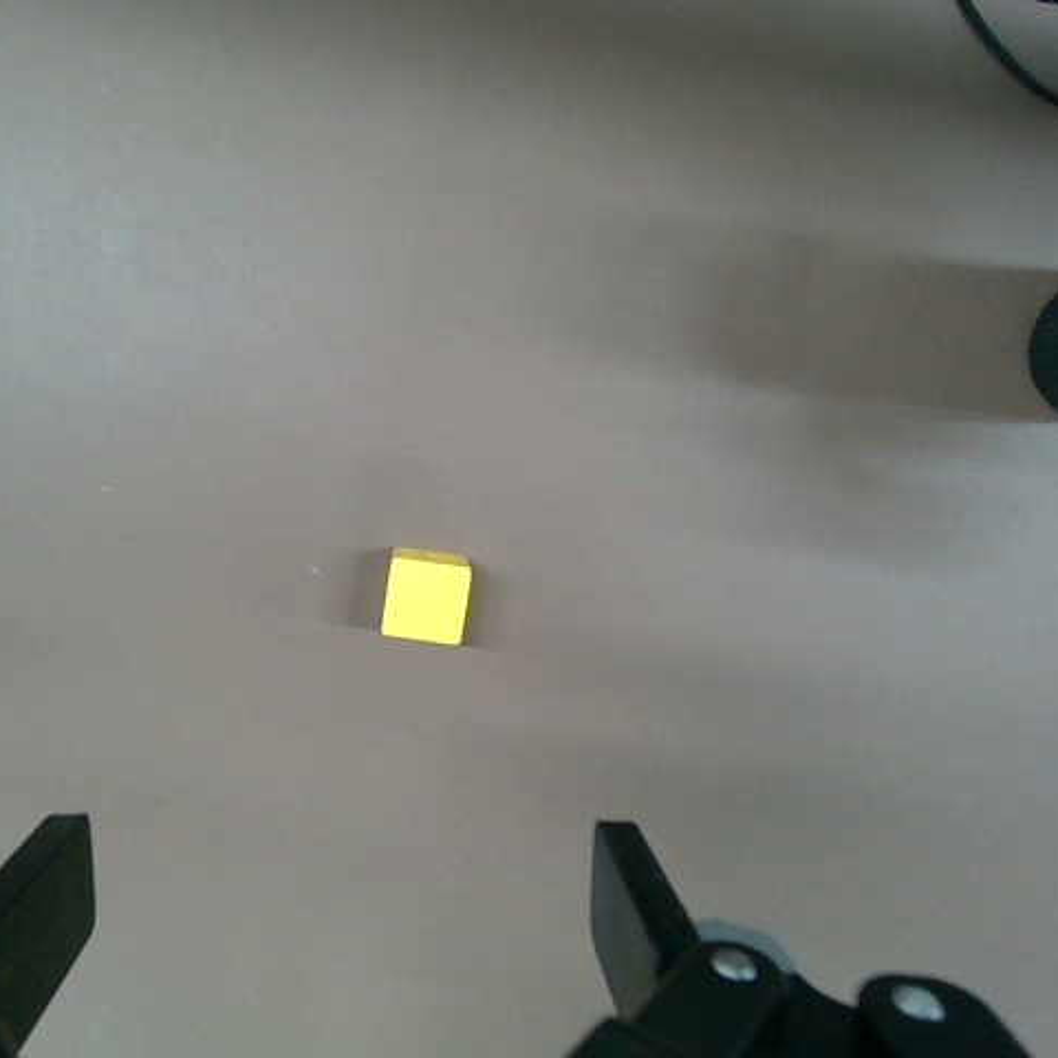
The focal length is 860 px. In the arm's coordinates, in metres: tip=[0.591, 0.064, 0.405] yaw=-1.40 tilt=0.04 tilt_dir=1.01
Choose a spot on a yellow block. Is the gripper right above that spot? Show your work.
Yellow block: at (428, 585)
Going straight down, the gripper lands at: (399, 575)
Gap right in the picture ≈ 0.018 m
Gap up in the picture ≈ -0.006 m
Picture right, in the arm's axes = (cos(yaw), sin(yaw)) = (cos(-1.40), sin(-1.40)) = (0.170, -0.985)
Picture up, in the arm's axes = (-sin(yaw), cos(yaw)) = (0.985, 0.170)
Move = gap right × picture right + gap up × picture up = 0.018 × (0.170, -0.985) + (-0.006) × (0.985, 0.170) = (-0.003, -0.019) m
Goal = tip + move = (0.591, 0.064) + (-0.003, -0.019) = (0.588, 0.045) m
Length of the move = √((-0.003)² + (-0.019)²) = 0.019 m
Lined up (within 0.02 m)? 0.019 < 0.02, so yes
